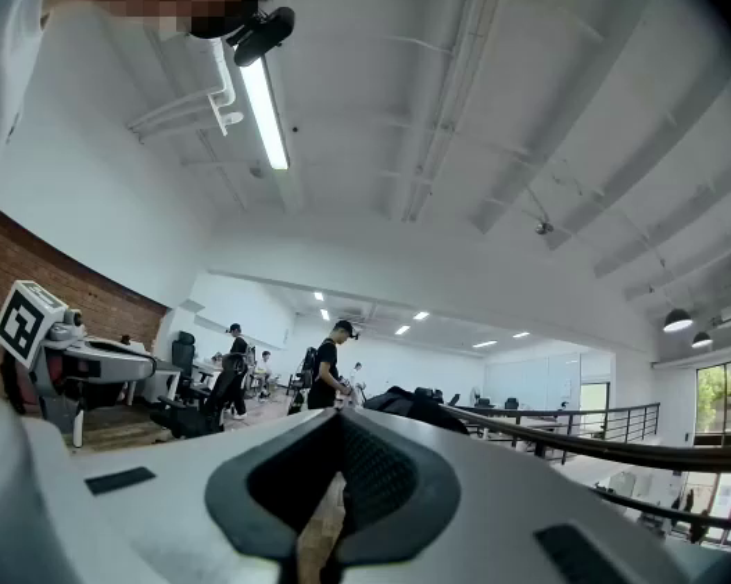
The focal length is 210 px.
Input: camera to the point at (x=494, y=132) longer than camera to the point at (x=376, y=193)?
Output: nope
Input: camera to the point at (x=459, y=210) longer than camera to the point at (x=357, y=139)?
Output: yep
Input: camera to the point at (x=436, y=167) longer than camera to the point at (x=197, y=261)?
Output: nope
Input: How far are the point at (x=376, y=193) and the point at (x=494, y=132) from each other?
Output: about 1.57m
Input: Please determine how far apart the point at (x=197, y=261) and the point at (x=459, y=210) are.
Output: about 3.88m
